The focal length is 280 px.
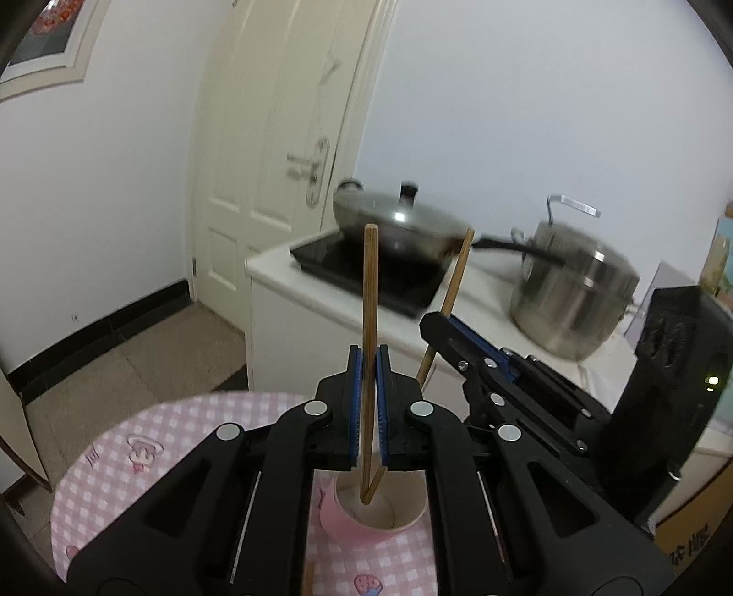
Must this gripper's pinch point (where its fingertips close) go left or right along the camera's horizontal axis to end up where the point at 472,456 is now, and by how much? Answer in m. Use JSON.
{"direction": "right", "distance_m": 0.026}

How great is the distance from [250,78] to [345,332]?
1.130 meters

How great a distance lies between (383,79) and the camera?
72.1 cm

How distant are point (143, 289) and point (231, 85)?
1.156 meters

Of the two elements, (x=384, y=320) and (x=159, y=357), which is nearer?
(x=384, y=320)

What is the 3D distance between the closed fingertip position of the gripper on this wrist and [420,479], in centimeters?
14.9

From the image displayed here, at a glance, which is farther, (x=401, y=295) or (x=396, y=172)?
(x=396, y=172)

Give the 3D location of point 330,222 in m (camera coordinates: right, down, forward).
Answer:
(-0.134, -0.208, 0.968)

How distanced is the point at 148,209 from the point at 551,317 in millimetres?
1647

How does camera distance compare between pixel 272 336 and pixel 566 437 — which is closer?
pixel 566 437

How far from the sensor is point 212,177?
114.5cm

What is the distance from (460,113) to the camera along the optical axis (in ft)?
2.232

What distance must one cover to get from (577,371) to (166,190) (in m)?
1.753

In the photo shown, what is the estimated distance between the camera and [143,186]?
0.998m

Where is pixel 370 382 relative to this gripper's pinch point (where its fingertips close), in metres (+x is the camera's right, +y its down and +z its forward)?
(0.001, 0.007, -0.015)

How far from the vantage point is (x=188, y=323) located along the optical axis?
1.333 m

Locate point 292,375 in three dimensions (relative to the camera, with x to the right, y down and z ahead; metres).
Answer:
(-0.162, 0.196, 0.559)

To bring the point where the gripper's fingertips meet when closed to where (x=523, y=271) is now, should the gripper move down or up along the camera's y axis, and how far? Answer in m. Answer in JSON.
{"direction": "up", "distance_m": 0.059}

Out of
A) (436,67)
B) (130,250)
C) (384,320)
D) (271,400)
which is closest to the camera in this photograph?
(271,400)

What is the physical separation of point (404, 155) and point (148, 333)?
1.487m

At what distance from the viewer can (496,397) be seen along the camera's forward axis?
3.42 inches

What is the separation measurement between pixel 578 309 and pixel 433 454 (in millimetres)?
517

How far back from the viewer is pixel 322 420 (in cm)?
7.4

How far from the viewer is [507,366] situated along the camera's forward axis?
0.435 ft

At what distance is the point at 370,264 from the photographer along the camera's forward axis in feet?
0.352

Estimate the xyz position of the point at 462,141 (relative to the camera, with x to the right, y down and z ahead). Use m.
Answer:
(0.266, -0.403, 0.710)

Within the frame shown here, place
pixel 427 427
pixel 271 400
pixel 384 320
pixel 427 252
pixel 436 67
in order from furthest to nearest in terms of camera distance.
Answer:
pixel 436 67, pixel 427 252, pixel 384 320, pixel 271 400, pixel 427 427
